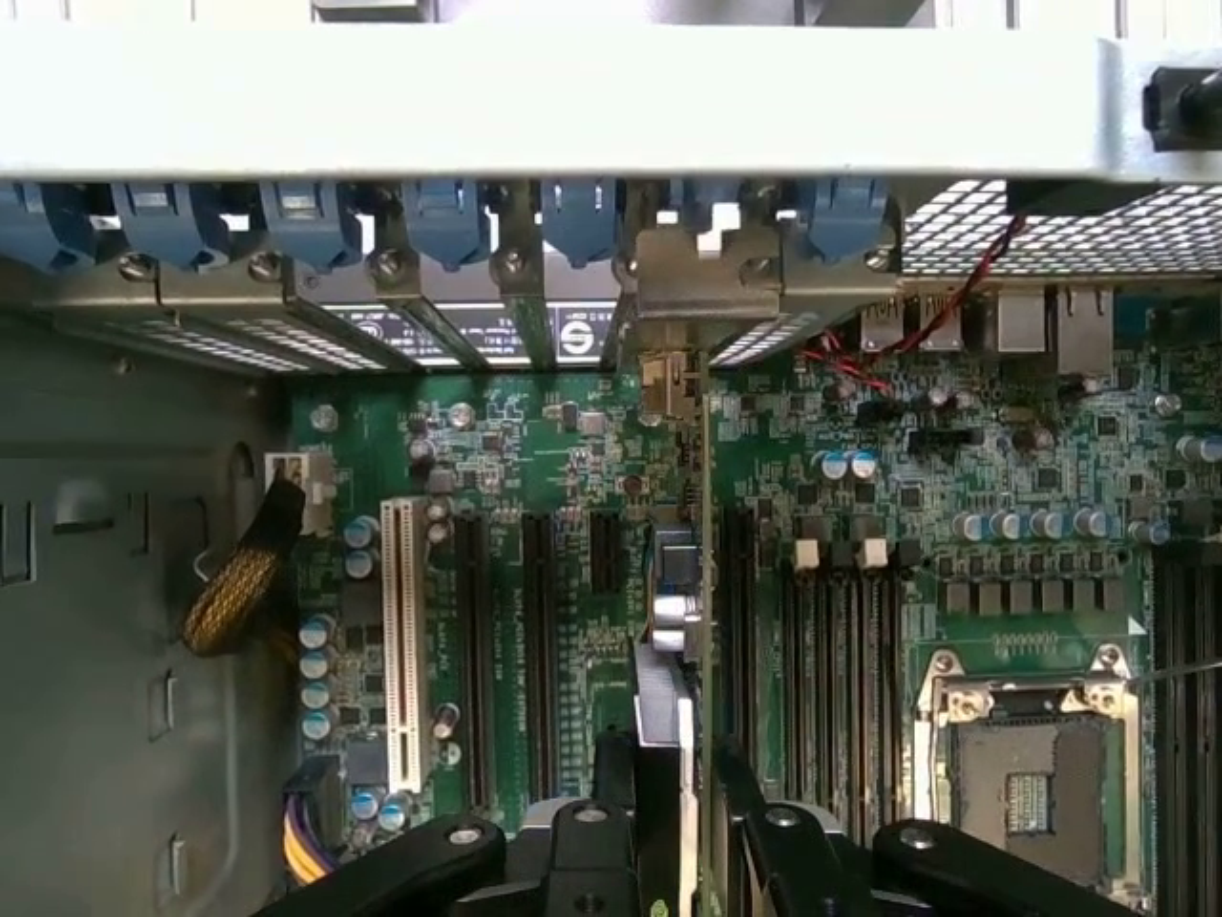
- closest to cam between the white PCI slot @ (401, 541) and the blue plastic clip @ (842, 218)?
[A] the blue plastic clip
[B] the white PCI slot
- A
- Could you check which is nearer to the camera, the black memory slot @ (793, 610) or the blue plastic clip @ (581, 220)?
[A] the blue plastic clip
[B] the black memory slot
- A
